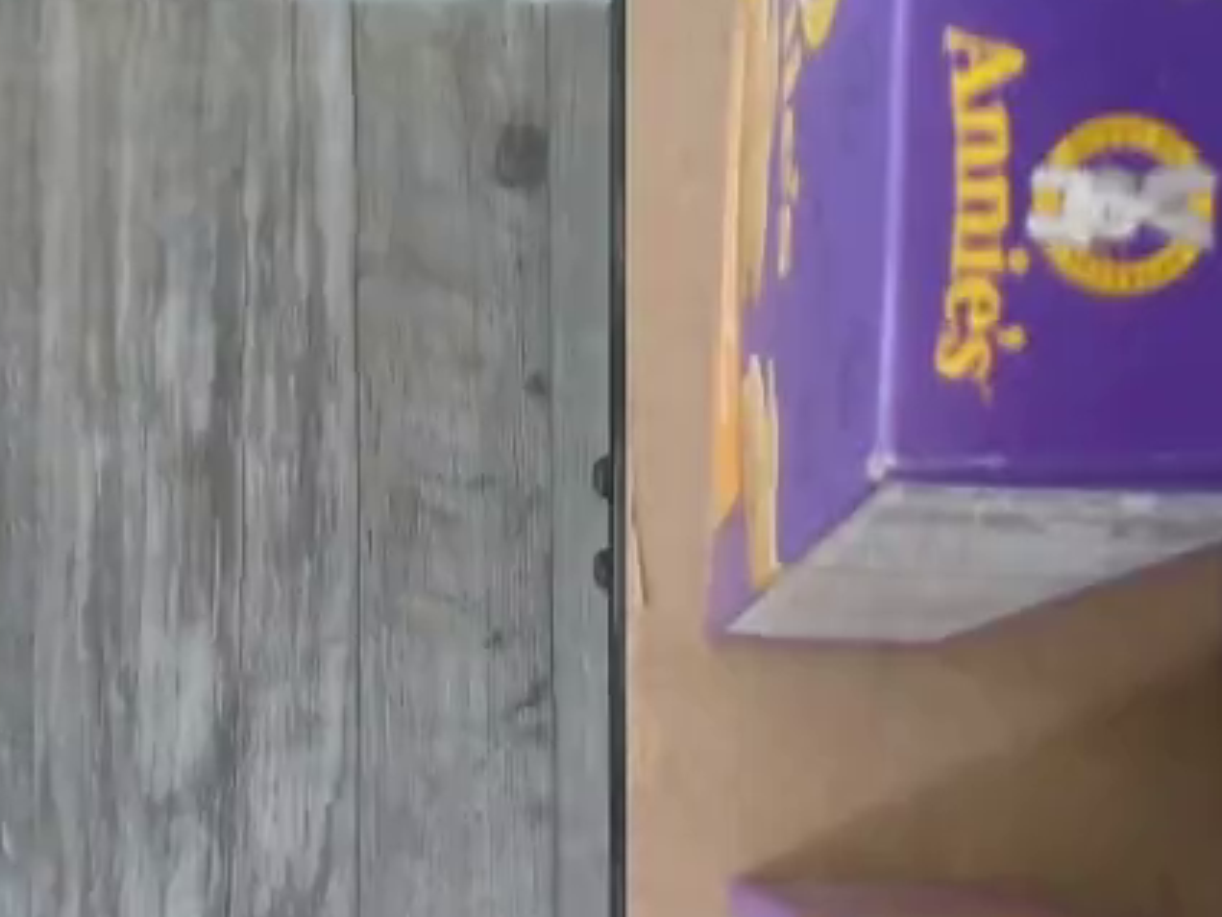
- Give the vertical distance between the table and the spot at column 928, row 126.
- approx. 0.200 m
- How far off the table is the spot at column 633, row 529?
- approx. 0.000 m
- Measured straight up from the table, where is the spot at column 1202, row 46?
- approx. 0.200 m
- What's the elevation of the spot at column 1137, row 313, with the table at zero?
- approx. 0.201 m
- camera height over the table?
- approx. 0.351 m
